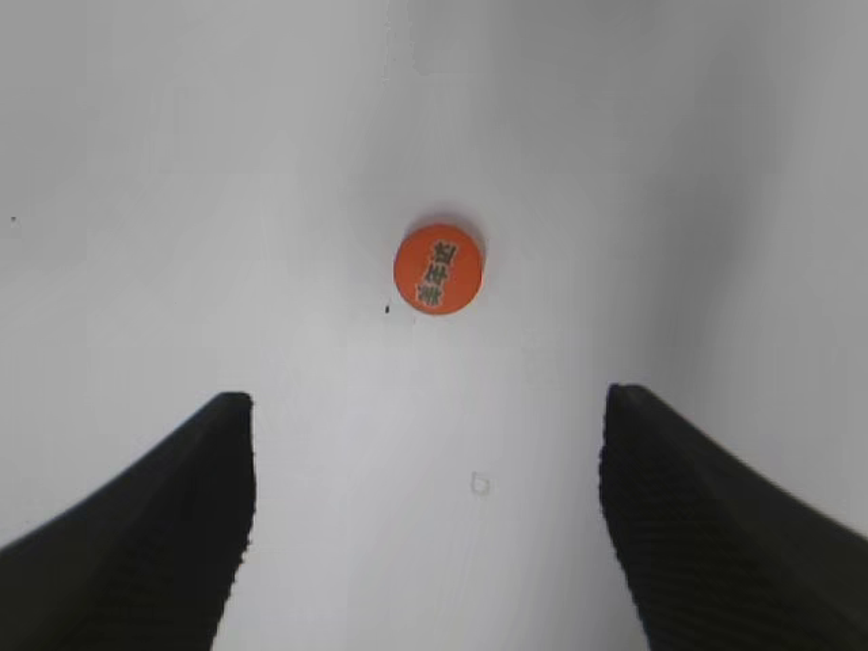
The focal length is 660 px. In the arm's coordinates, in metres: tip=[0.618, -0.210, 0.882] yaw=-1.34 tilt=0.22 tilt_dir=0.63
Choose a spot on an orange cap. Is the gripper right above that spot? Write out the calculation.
Orange cap: pixel (438, 261)
Going straight down, the gripper lands at: (449, 316)
Gap right in the image ≈ -0.004 m
Gap up in the image ≈ 0.017 m
Image right, in the arm's axes = (cos(yaw), sin(yaw)) = (cos(-1.34), sin(-1.34)) = (0.229, -0.973)
Image up, in the arm's axes = (-sin(yaw), cos(yaw)) = (0.973, 0.229)
Move = gap right × image right + gap up × image up = -0.004 × (0.229, -0.973) + 0.017 × (0.973, 0.229) = (0.016, 0.008) m
New position = tip + move = (0.618, -0.210) + (0.016, 0.008) = (0.634, -0.202) m
Length of the move = √(0.016² + 0.008²) = 0.018 m
Lined up (within 0.02 m)? 0.018 < 0.02, so yes
